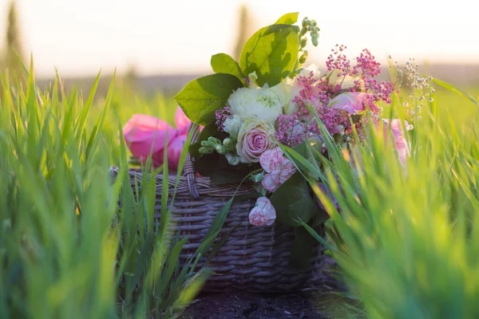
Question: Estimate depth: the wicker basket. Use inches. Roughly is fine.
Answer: 42 inches.

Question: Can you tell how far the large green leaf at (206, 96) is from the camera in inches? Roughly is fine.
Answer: 42 inches.

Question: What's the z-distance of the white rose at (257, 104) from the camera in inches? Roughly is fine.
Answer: 41 inches.

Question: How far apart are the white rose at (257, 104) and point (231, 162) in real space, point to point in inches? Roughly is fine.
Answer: 3 inches.

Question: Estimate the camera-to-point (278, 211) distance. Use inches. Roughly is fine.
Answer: 40 inches.

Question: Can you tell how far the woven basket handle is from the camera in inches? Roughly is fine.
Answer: 42 inches.

